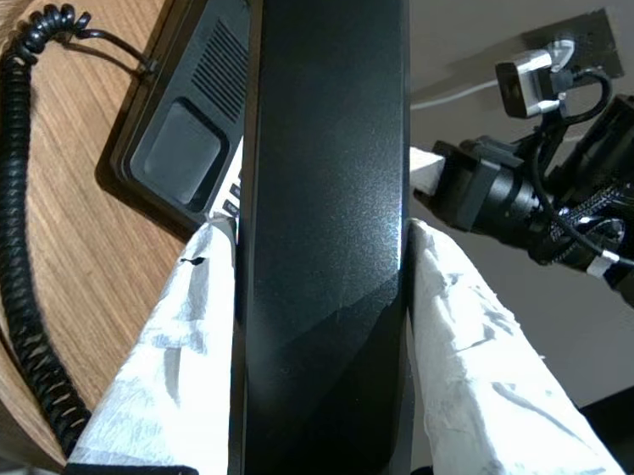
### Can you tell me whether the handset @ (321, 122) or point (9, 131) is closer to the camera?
handset @ (321, 122)

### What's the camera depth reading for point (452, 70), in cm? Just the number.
79.2

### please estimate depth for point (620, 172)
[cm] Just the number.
38.5

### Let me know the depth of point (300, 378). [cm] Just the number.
9.5

